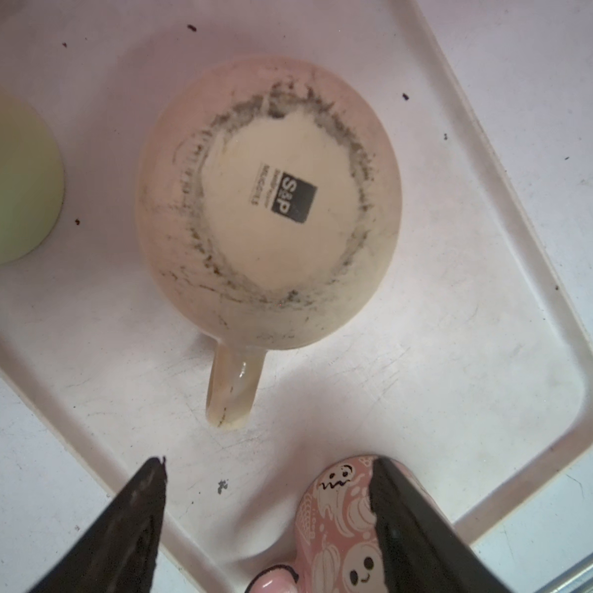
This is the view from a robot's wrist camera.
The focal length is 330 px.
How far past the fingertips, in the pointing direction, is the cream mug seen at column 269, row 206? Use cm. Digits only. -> 3.0
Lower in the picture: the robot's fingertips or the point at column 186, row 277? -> the robot's fingertips
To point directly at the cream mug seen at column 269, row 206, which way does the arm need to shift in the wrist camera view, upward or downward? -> up
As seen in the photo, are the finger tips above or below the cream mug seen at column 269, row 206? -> below
